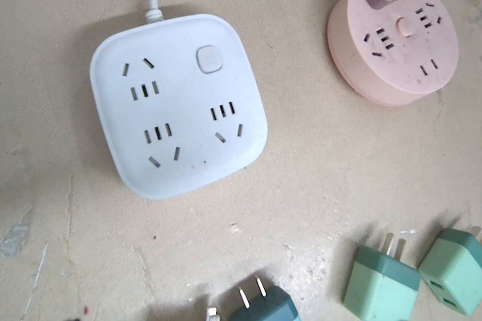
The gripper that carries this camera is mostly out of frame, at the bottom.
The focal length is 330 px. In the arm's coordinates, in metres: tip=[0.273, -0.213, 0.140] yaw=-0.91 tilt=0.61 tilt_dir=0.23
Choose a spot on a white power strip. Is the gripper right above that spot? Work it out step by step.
White power strip: pixel (178, 107)
Where the gripper would land: (180, 214)
Gap right in the image ≈ -0.004 m
Gap up in the image ≈ 0.064 m
Image right, in the arm's axes = (cos(yaw), sin(yaw)) = (cos(-0.91), sin(-0.91)) = (0.614, -0.790)
Image up, in the arm's axes = (-sin(yaw), cos(yaw)) = (0.790, 0.614)
Move = gap right × image right + gap up × image up = -0.004 × (0.614, -0.790) + 0.064 × (0.790, 0.614) = (0.048, 0.042) m
New position = tip + move = (0.273, -0.213) + (0.048, 0.042) = (0.321, -0.171) m
Length of the move = √(0.048² + 0.042²) = 0.064 m
Lined up (within 0.02 m)? 0.064 ≥ 0.02, so no
